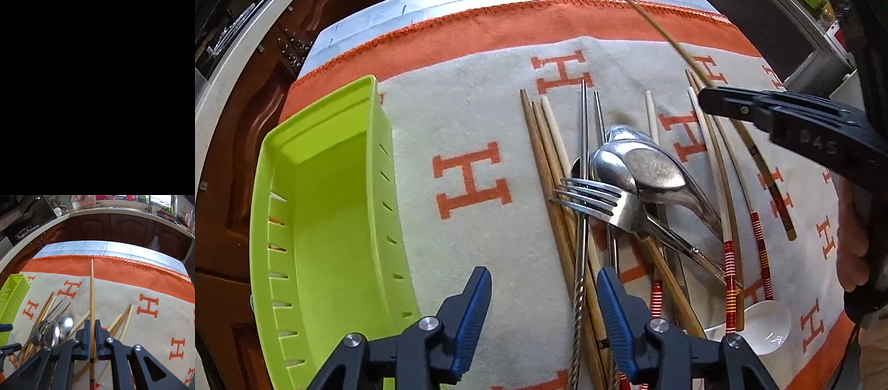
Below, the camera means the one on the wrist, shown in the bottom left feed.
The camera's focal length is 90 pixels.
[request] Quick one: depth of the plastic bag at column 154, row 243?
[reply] 22.4 inches.
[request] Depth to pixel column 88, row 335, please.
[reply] 3.3 inches.
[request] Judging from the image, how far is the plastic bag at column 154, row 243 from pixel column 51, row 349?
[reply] 33.8 inches.
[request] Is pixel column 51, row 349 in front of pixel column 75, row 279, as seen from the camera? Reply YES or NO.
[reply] YES.
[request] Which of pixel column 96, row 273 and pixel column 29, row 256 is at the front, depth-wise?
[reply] Pixel column 96, row 273.
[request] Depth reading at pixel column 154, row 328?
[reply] 5.3 inches.
